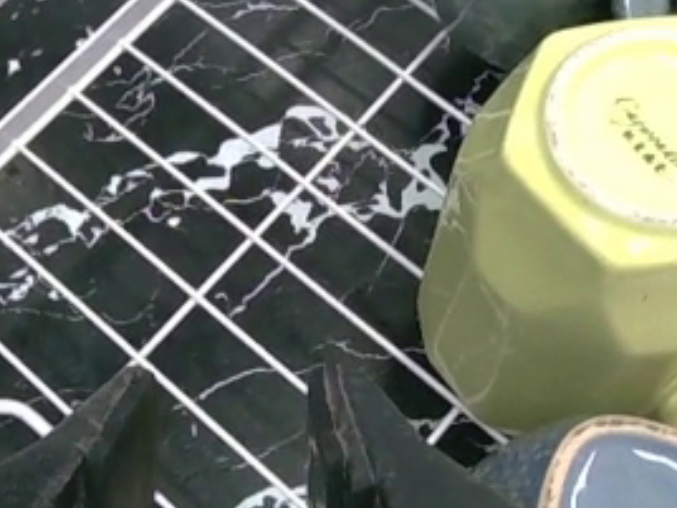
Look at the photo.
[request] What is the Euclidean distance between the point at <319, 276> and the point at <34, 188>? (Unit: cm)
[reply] That's roughly 11.5 centimetres.
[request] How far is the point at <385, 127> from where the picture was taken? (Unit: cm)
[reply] I'd say 38.6 centimetres.
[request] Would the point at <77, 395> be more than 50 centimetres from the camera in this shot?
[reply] no
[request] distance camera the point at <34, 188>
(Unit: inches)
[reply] 14.8 inches from the camera.
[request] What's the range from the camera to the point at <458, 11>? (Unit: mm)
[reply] Looks like 318 millimetres.
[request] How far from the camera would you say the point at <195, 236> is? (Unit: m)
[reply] 0.368 metres.
